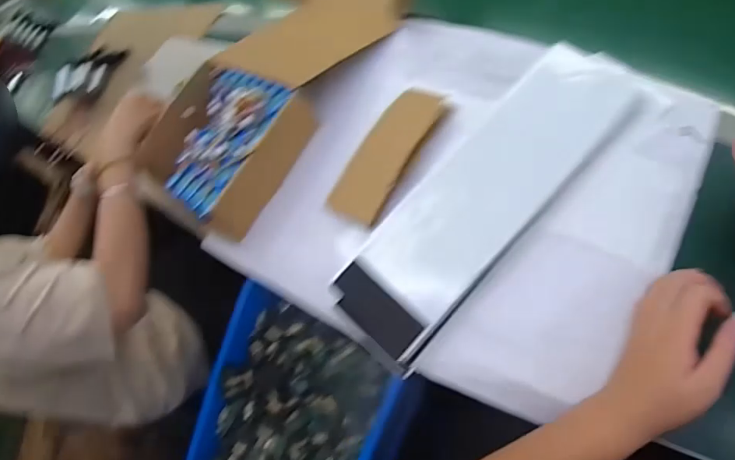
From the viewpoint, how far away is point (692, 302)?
0.283 meters

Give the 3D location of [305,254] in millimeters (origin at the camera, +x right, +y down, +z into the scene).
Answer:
(-66, 25, 505)

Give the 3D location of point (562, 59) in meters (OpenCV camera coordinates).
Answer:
(0.203, -0.192, 0.469)

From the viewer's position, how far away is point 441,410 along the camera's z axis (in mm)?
630

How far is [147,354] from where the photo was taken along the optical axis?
0.721m

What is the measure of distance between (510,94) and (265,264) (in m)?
0.320

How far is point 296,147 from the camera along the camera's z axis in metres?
0.711

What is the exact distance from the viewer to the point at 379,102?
0.555 metres

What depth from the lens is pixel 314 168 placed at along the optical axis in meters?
0.545

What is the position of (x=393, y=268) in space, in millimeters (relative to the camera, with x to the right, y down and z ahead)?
(24, 35, 441)

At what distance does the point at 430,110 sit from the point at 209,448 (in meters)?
0.560

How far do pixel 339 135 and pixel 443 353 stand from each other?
0.913ft

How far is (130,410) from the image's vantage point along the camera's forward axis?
73.1 cm

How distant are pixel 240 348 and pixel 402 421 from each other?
258 millimetres

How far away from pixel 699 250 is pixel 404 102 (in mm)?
340

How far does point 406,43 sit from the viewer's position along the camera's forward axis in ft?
1.894

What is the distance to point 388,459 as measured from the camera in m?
0.560

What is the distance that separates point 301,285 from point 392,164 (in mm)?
155
